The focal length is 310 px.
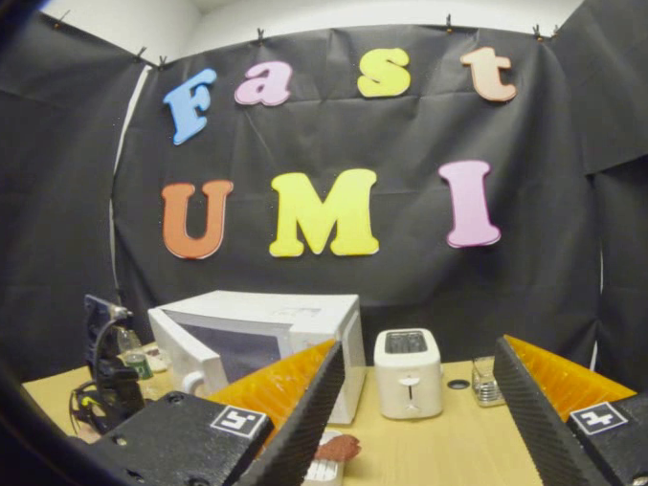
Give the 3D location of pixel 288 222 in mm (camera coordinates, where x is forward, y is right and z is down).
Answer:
(1025, -120, -76)

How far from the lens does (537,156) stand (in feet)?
2.668

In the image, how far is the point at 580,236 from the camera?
743 millimetres

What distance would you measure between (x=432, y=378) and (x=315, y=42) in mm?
1380

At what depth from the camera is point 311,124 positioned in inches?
40.27

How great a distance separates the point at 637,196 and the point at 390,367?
2.744 feet

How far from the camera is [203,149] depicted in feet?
3.496

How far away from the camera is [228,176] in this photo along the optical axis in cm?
106.7

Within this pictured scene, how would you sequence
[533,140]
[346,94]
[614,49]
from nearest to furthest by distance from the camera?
[614,49], [533,140], [346,94]

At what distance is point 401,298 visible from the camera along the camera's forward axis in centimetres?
91.8

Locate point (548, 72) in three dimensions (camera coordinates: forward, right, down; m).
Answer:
(0.791, 0.843, -0.782)

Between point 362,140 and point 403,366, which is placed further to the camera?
point 362,140

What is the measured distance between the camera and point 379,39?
98.8cm

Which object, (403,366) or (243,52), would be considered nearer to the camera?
(403,366)

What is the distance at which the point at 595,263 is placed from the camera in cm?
72.2

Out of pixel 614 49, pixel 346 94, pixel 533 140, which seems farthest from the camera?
pixel 346 94

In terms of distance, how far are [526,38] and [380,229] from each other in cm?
116.0

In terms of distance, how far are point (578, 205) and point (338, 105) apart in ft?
3.077

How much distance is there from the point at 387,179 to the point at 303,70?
628mm

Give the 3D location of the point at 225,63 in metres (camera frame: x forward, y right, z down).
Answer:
(1.077, -0.492, -0.844)

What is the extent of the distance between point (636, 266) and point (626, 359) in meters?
0.345

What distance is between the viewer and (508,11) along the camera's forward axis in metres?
0.911

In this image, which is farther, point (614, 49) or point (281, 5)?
point (281, 5)
